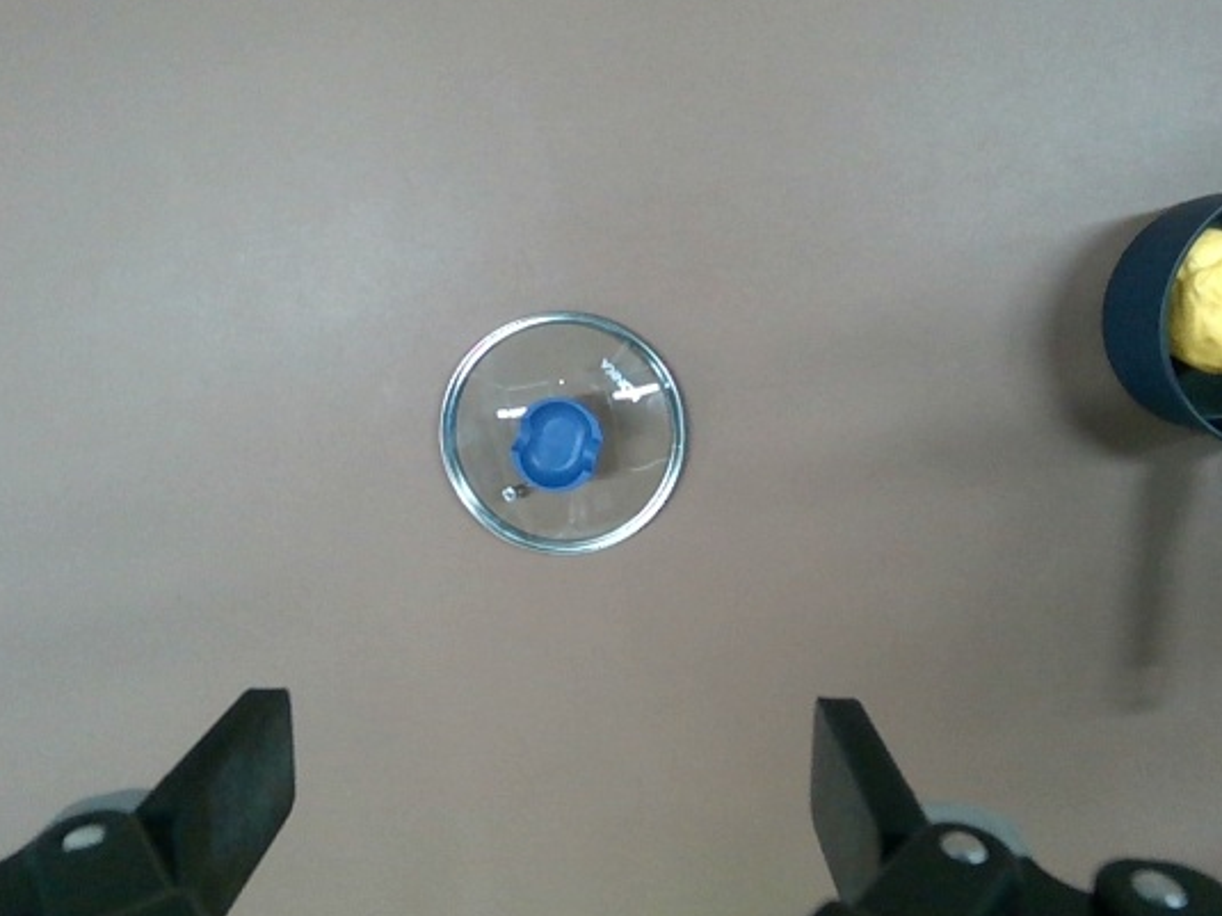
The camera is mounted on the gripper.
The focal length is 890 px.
Determine the distance from the yellow potato at pixel (1220, 295) to the lid at pixel (565, 410). Tell me briefly.
About 41 cm, straight-line.
Would you mind estimating how wide the lid at pixel (565, 410) is? Tell me briefly.
Roughly 17 cm.
